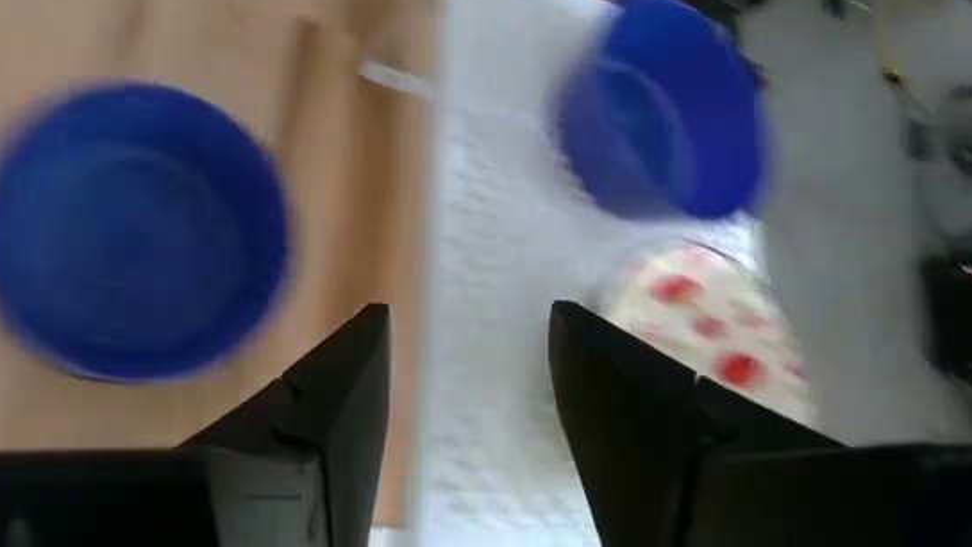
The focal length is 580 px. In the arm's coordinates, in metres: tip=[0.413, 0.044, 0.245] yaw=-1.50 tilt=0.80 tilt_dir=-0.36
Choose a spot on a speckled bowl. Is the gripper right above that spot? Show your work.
Speckled bowl: pixel (695, 313)
Where the gripper would land: (261, 399)
Gap right in the image ≈ 0.158 m
Gap up in the image ≈ 0.032 m
Image right, in the arm's axes = (cos(yaw), sin(yaw)) = (cos(-1.50), sin(-1.50)) = (0.071, -0.997)
Image up, in the arm's axes = (-sin(yaw), cos(yaw)) = (0.997, 0.071)
Move = gap right × image right + gap up × image up = 0.158 × (0.071, -0.997) + 0.032 × (0.997, 0.071) = (0.043, -0.155) m
Target = tip + move = (0.413, 0.044) + (0.043, -0.155) = (0.456, -0.111) m
Distance to move = √(0.043² + (-0.155)²) = 0.161 m
Lined up (within 0.02 m)? 0.161 ≥ 0.02, so no
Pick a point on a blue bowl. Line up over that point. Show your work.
Blue bowl: pixel (129, 229)
Where the gripper would land: (261, 399)
Gap right in the image ≈ -0.076 m
Gap up in the image ≈ 0.066 m
Image right, in the arm's axes = (cos(yaw), sin(yaw)) = (cos(-1.50), sin(-1.50)) = (0.071, -0.997)
Image up, in the arm's axes = (-sin(yaw), cos(yaw)) = (0.997, 0.071)
Move = gap right × image right + gap up × image up = -0.076 × (0.071, -0.997) + 0.066 × (0.997, 0.071) = (0.060, 0.080) m
Target = tip + move = (0.413, 0.044) + (0.060, 0.080) = (0.473, 0.124) m
Distance to move = √(0.060² + 0.080²) = 0.100 m
Already lined up (within 0.02 m)? 0.100 ≥ 0.02, so no
